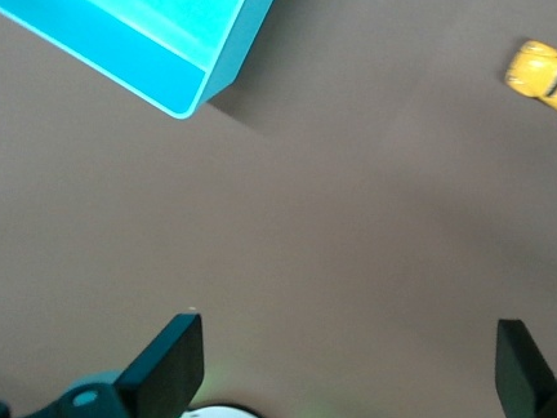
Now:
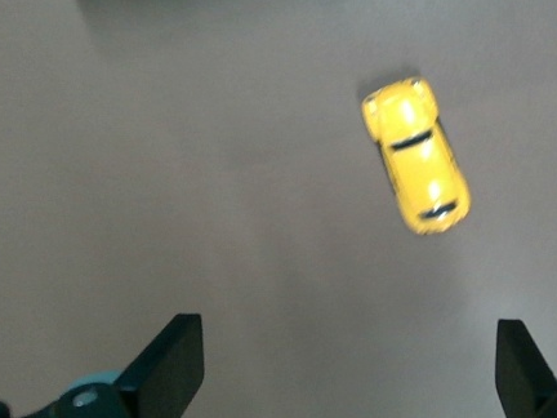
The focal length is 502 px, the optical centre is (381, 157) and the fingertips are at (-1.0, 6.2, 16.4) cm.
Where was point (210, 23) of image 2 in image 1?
[305, 71]
